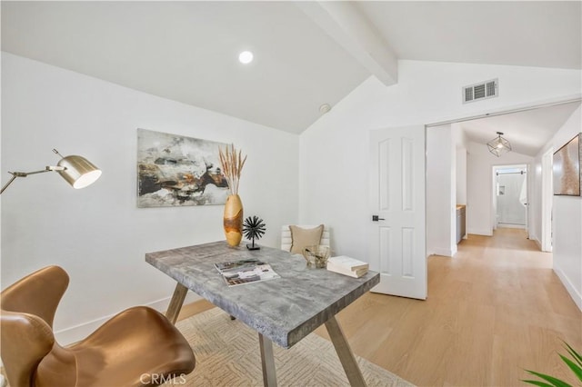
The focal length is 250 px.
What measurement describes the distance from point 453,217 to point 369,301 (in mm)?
3086

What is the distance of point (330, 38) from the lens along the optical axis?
245cm

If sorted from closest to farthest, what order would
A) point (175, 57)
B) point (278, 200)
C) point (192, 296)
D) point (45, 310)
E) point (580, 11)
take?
1. point (45, 310)
2. point (580, 11)
3. point (175, 57)
4. point (192, 296)
5. point (278, 200)

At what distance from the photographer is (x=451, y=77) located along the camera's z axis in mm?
2625

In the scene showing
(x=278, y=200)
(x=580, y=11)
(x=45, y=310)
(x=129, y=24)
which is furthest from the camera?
(x=278, y=200)

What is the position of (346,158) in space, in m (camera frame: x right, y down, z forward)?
(0.79, -0.50, 3.51)

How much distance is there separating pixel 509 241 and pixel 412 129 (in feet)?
17.5

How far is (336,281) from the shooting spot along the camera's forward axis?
129 centimetres

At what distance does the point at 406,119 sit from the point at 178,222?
285 cm

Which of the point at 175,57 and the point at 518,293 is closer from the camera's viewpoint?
the point at 175,57

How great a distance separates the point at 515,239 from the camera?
20.3ft

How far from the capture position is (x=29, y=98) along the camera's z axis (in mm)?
1872

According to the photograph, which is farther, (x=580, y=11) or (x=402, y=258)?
(x=402, y=258)

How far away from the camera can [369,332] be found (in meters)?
2.21

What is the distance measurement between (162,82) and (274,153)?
5.65 feet

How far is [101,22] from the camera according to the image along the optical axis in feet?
5.88

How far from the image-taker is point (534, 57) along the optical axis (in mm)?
2029

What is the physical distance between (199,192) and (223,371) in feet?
5.78

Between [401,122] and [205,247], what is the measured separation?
2585 mm

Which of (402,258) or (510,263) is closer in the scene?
(402,258)

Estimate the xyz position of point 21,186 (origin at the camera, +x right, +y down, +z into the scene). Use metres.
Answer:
(-2.00, -0.05, 1.84)

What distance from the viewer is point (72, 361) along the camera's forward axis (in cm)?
107

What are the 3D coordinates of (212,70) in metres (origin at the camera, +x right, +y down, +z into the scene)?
(-0.78, -1.22, 2.46)
